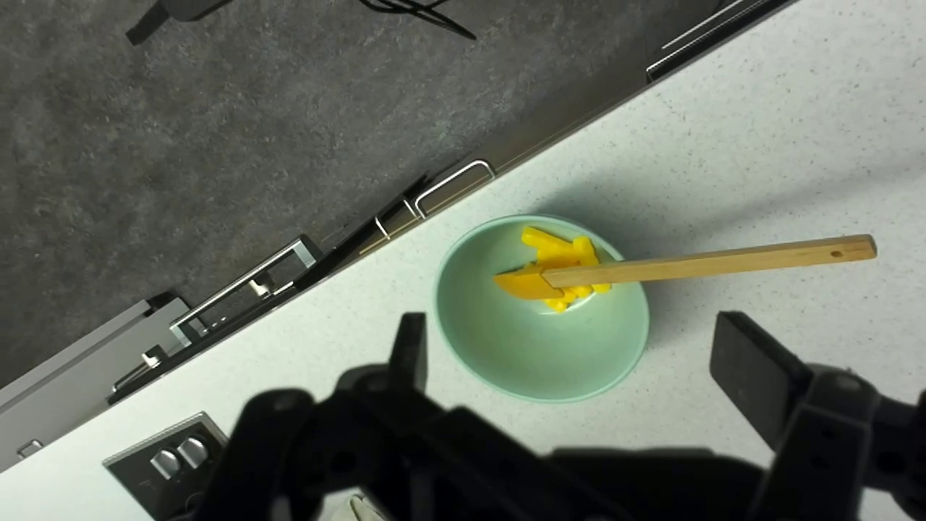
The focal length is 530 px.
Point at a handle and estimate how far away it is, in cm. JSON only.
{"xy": [850, 248], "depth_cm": 25.1}
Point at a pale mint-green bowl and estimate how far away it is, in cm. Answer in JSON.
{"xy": [551, 357], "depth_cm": 44.2}
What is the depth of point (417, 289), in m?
0.513
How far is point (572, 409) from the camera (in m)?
0.540
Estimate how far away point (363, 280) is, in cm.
52.4
